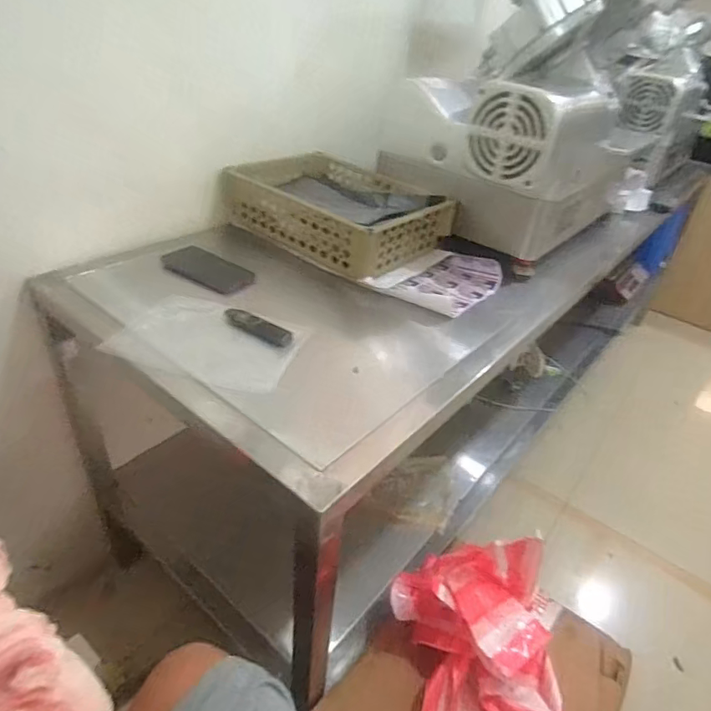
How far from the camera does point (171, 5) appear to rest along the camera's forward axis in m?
0.916

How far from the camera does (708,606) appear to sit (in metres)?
1.325

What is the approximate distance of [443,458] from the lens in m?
1.234

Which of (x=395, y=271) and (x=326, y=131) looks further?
(x=326, y=131)

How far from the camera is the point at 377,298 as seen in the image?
931 mm

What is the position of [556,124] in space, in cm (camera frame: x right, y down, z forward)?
(32.6, -37.4, 80.5)

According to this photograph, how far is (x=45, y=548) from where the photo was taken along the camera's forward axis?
113.9cm

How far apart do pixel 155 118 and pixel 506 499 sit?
1.445 metres

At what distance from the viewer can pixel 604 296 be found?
2042 mm

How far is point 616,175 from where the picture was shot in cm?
130.5

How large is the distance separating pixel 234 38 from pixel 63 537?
1.132 m

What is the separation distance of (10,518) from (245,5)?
114.0 centimetres

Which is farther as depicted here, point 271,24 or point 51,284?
point 271,24

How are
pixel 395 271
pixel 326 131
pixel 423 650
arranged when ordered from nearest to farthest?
pixel 423 650, pixel 395 271, pixel 326 131

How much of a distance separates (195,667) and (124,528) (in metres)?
0.835

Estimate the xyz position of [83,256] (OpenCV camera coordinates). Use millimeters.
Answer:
(-526, -192, 1001)

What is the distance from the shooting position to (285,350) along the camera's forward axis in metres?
0.752

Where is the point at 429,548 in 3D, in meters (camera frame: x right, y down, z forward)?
(0.160, 0.414, 1.102)

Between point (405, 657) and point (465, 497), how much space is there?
1.478 ft

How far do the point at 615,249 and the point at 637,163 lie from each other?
0.379 m

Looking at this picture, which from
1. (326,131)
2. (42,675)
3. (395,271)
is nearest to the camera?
(42,675)

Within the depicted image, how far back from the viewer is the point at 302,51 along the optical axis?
1171 millimetres
